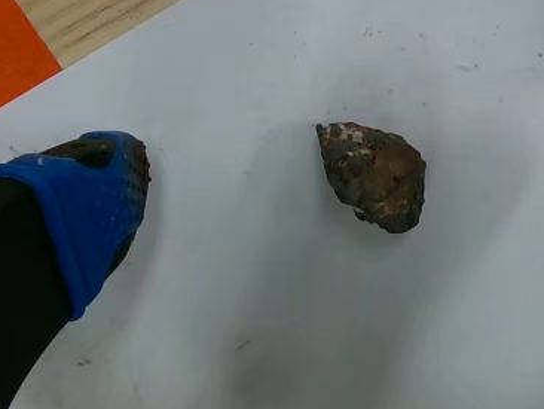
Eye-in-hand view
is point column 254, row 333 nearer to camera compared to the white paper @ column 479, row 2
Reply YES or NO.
NO

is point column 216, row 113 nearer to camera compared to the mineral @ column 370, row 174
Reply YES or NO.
NO

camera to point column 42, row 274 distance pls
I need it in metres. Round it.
0.09 m.

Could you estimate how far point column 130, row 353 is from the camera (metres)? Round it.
It's 0.15 m away.

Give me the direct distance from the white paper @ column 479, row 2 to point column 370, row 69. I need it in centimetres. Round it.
Approximately 3 cm.

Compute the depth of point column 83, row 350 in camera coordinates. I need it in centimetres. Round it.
15 cm.

